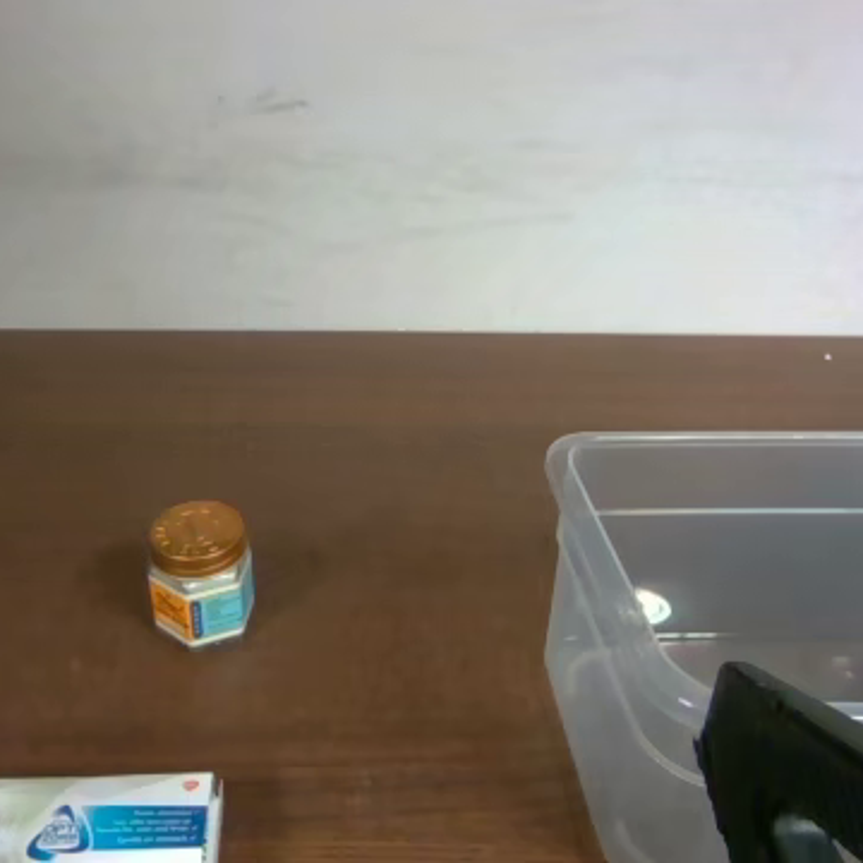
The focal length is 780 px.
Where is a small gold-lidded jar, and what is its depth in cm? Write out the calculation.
Position in the image: (202, 554)
Opposite edges: (201, 502), (201, 646)
Apparent size = 646 - 502 = 144 px
Actual size ≈ 6.1 cm
Depth = focal length × actual size / apparent size = 780 × 6.1 / 144 = 33.0 cm
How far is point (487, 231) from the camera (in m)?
0.602
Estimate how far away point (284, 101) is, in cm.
55.5
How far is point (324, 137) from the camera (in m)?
0.567
